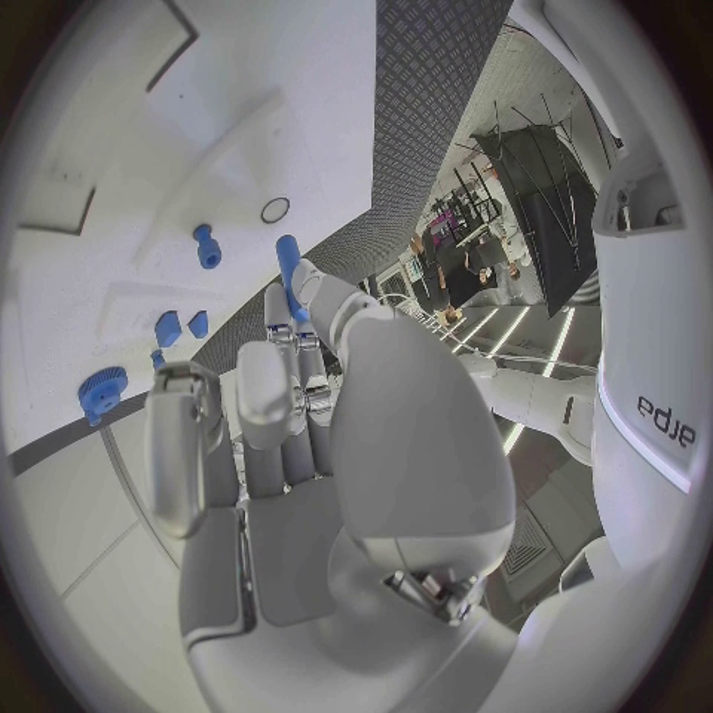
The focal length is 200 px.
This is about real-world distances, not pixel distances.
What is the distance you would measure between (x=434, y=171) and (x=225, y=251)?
0.807 feet

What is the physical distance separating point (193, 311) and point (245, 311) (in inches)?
4.18

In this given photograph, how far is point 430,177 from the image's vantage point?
0.207 meters

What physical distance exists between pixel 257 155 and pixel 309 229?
0.331 ft

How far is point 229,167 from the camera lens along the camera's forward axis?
0.072 meters

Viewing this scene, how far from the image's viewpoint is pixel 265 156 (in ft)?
0.270

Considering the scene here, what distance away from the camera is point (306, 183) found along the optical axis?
121mm

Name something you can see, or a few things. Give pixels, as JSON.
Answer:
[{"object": "small blue peg", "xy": [288, 263]}]

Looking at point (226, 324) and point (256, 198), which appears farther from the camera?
point (226, 324)

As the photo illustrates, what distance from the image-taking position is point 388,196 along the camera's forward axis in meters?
0.210

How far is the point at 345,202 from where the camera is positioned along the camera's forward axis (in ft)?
0.564

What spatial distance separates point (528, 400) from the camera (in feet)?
1.013

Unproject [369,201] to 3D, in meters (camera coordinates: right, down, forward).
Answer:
(0.022, -0.137, 0.197)

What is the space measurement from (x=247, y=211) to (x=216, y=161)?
0.043 m

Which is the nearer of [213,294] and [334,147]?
[334,147]

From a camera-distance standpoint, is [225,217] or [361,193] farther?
[361,193]

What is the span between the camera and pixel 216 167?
0.219ft

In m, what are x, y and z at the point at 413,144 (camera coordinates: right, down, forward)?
(0.058, -0.153, 0.137)
